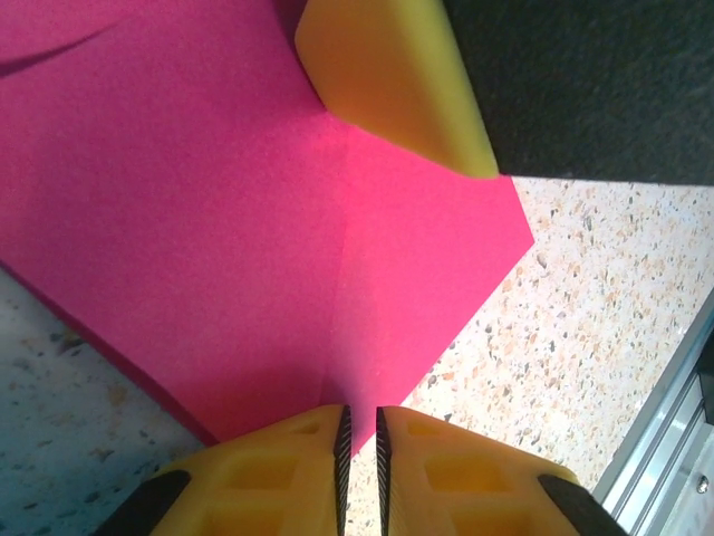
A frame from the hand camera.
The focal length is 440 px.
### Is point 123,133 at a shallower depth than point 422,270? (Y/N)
Y.

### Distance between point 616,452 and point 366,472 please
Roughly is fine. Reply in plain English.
Looks like 5 in.

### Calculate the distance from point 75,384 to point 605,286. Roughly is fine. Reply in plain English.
Roughly 6 in in a straight line.

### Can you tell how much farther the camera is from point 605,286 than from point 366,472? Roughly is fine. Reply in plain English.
My estimate is 2 in.

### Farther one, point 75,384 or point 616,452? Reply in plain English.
Looks like point 616,452.

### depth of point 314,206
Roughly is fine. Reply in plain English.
It's roughly 3 in from the lens.

